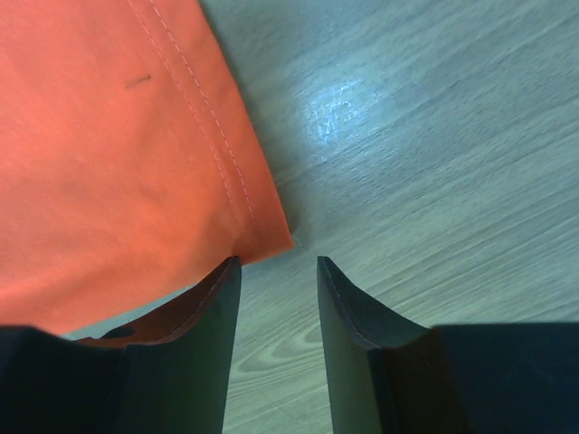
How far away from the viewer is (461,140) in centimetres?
14.6

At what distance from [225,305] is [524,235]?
152 mm

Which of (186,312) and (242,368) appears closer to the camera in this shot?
(186,312)

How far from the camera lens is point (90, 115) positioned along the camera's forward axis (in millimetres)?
124

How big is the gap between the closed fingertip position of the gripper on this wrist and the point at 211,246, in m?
0.031

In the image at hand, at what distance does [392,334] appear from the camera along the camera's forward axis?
73mm

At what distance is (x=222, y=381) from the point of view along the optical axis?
0.109m

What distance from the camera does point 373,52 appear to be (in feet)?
0.412

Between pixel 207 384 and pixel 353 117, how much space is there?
0.341 ft

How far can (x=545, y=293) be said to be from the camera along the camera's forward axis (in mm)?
200

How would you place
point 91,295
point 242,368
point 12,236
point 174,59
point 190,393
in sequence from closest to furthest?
1. point 190,393
2. point 174,59
3. point 12,236
4. point 91,295
5. point 242,368

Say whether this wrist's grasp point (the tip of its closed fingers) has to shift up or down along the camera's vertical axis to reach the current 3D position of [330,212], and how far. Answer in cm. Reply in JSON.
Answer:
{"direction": "up", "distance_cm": 2.3}

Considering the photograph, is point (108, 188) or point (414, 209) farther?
point (414, 209)

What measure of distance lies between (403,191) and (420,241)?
31 millimetres

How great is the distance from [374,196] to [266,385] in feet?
0.434

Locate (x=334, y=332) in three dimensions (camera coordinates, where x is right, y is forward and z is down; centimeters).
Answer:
(1.1, 9.0, 2.9)

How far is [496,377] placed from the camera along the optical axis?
3.1 cm

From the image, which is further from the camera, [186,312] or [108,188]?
[108,188]

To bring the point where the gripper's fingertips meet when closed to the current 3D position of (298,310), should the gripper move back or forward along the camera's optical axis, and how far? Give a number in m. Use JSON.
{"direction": "forward", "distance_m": 0.034}

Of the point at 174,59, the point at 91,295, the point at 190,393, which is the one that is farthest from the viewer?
the point at 91,295

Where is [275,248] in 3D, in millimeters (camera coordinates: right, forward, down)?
(-7, 160, 13)

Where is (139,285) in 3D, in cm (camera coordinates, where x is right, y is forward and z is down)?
(-7.1, 16.4, 3.1)

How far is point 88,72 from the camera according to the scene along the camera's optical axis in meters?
0.117

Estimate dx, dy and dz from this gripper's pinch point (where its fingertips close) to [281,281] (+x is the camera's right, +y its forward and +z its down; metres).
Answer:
(0.001, 0.023, 0.011)

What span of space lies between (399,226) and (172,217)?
0.101 meters

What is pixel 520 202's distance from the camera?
0.544 feet

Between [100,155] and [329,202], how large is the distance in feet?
0.301
